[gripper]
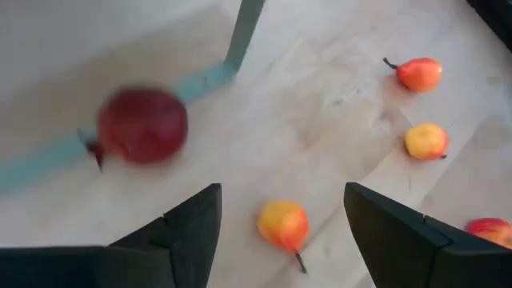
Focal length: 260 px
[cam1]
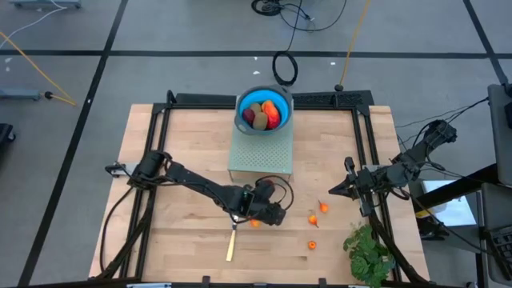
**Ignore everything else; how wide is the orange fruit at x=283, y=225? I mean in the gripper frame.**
3.2 cm

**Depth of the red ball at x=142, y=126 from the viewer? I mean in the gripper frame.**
12.7 cm

